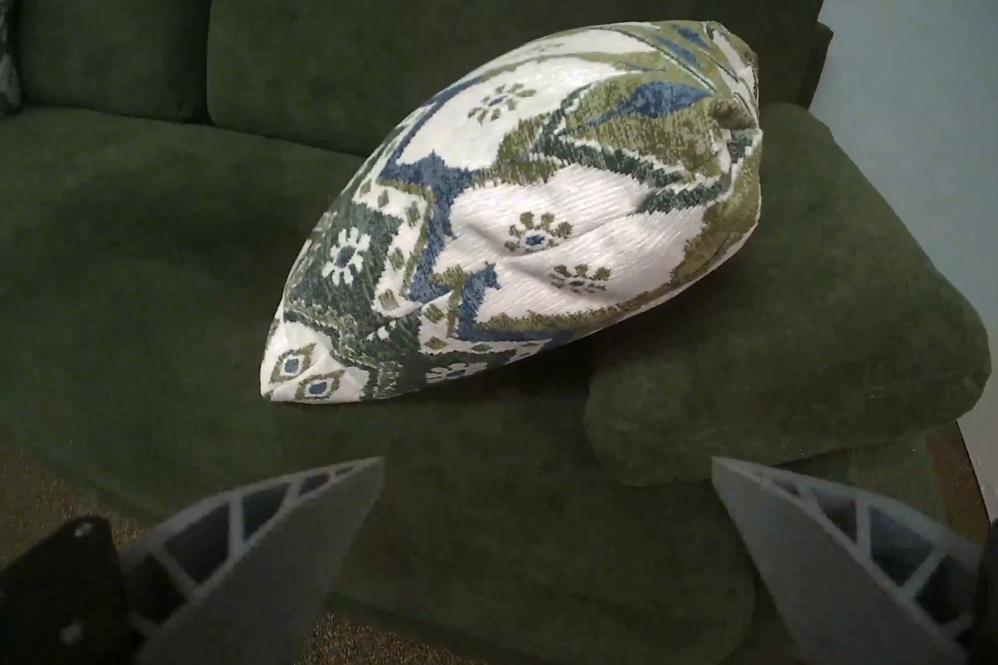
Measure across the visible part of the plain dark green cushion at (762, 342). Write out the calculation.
Actual size ≈ 29.0 cm
Opposite edges: (609, 467), (905, 227)
Size in pixels = √((905 - 609)² + (467 - 227)²) = 381 px
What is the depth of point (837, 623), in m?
0.069
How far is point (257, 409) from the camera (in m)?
0.433
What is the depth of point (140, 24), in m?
0.726
